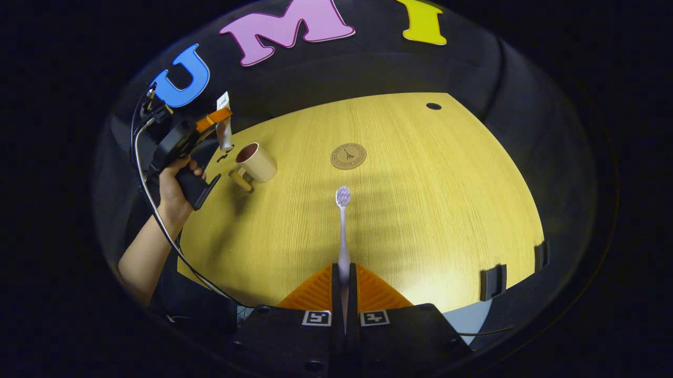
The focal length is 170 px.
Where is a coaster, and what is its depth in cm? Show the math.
Location: (349, 155)
Edge pixels: (330, 156), (365, 156)
Size in pixels = 365 - 330 = 35 px
Actual size ≈ 8.6 cm
Depth = focal length * actual size / size in pixels = 170 * 8.6 / 35 = 41.8 cm
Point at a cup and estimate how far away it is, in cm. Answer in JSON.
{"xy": [255, 163], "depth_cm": 36.3}
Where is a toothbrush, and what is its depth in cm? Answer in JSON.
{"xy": [342, 196], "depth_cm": 18.7}
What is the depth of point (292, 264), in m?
0.289
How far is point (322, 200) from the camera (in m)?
0.350
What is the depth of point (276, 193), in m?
0.391
